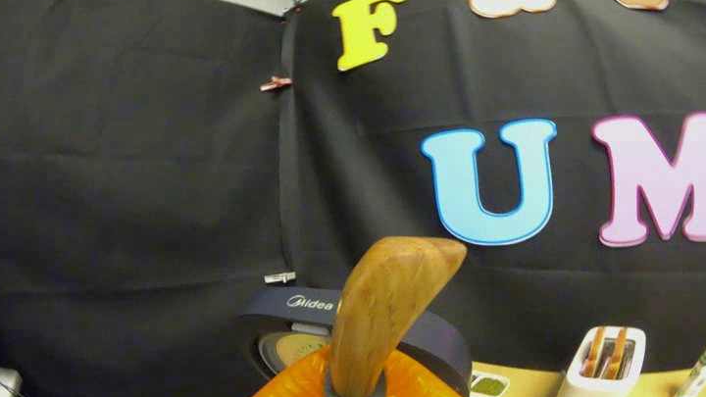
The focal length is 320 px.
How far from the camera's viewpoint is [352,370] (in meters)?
0.09

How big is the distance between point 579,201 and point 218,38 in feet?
4.17

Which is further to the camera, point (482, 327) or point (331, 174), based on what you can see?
point (331, 174)

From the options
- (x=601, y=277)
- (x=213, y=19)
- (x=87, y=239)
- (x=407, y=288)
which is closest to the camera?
(x=407, y=288)

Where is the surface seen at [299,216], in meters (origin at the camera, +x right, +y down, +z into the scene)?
(-0.161, 0.060, 0.934)

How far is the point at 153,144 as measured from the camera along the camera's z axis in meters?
0.82

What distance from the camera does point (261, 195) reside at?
3.209ft

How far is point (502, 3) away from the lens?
1.996 feet

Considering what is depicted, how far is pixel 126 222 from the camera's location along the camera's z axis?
2.492 ft

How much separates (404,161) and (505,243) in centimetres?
34.5

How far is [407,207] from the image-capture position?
0.81 metres

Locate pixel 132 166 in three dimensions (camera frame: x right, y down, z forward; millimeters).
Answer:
(-666, -114, 775)

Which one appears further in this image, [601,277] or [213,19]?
[213,19]

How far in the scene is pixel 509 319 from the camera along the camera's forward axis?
2.129 feet

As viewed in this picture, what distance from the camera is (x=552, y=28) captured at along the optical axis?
54.4cm

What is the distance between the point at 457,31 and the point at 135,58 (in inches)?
39.30

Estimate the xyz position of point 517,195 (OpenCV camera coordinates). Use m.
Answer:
(0.374, -0.009, 0.647)

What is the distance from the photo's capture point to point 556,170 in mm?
586

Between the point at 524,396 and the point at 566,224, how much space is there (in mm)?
432

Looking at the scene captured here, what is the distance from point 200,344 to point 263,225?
0.54m

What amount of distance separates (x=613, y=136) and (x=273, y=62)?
3.372 feet

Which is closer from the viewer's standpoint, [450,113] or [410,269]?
[410,269]

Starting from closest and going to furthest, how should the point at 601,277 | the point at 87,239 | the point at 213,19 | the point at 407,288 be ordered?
1. the point at 407,288
2. the point at 601,277
3. the point at 87,239
4. the point at 213,19
